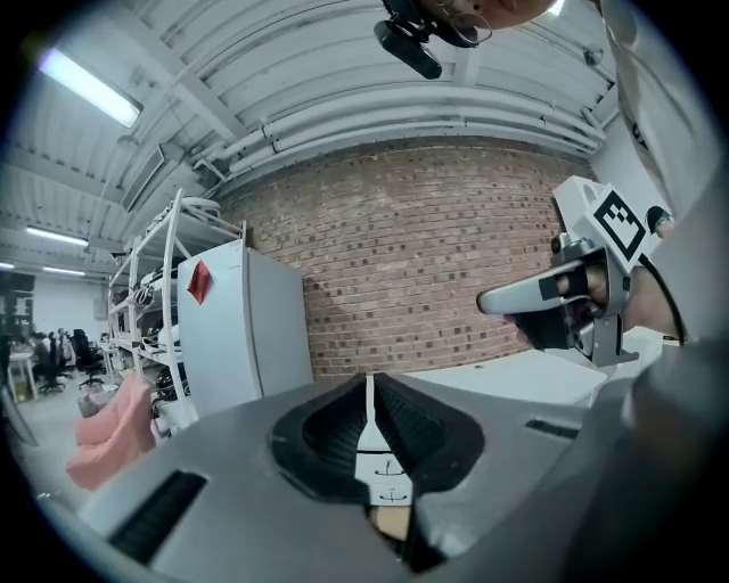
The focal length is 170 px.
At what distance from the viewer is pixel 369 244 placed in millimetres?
1117

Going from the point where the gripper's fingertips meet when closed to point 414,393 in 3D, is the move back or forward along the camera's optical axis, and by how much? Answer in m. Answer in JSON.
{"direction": "back", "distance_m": 0.032}

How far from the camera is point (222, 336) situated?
555 mm

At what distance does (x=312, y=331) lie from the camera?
1137mm

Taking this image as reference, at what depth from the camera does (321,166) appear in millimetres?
1216

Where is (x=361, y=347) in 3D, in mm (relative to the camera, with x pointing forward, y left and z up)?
(1083, 27, -377)

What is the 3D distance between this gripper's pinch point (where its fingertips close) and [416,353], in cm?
103.5

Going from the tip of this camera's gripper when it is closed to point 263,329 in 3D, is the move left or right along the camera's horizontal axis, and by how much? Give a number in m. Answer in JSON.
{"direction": "left", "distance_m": 0.445}

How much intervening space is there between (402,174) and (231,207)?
160.5cm

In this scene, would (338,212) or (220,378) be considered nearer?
(220,378)

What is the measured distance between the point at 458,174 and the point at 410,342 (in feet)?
4.152

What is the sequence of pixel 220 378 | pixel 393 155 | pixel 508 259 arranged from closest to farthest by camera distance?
pixel 220 378 < pixel 508 259 < pixel 393 155

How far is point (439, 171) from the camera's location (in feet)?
3.529

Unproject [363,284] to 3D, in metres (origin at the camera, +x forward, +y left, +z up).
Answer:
(1.106, 0.012, 0.039)

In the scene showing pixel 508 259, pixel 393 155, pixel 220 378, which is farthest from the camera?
pixel 393 155

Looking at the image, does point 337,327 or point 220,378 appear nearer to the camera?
point 220,378

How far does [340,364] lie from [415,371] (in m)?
0.498

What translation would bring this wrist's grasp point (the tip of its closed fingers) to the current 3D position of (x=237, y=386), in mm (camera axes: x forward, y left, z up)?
(427, 518, -332)

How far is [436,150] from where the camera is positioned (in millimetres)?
1087

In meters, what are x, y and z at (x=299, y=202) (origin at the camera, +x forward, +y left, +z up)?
(1.219, 0.526, 0.696)

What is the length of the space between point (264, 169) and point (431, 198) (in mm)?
1520

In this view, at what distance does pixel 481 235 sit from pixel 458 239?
17.7 cm

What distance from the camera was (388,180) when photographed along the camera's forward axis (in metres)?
1.124

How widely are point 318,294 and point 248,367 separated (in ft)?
2.204

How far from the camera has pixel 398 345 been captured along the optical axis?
1.051m

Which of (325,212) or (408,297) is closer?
(408,297)

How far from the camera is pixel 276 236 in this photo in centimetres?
122.8
